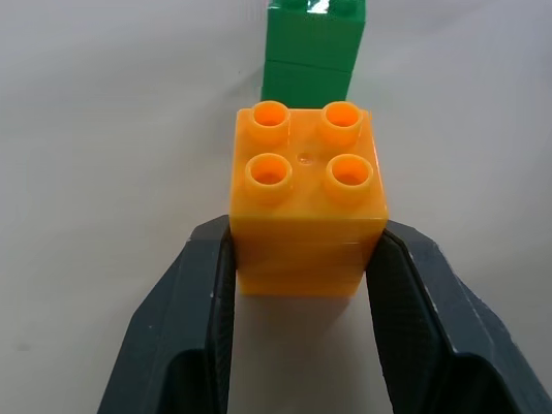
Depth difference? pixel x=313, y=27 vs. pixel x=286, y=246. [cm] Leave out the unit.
3.4
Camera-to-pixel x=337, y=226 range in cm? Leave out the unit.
8.2
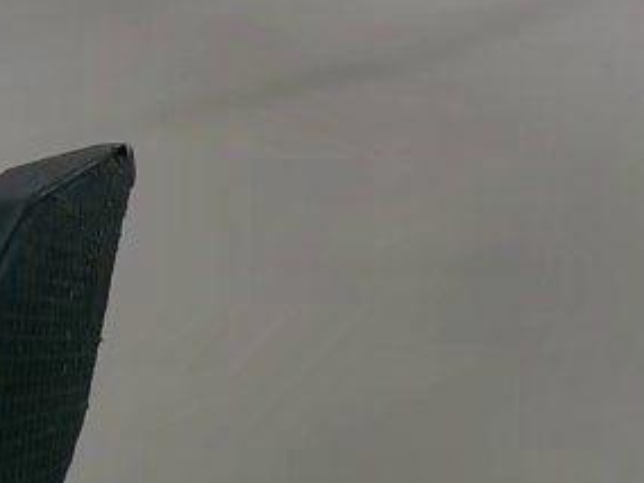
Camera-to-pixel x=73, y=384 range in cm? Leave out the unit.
8.5
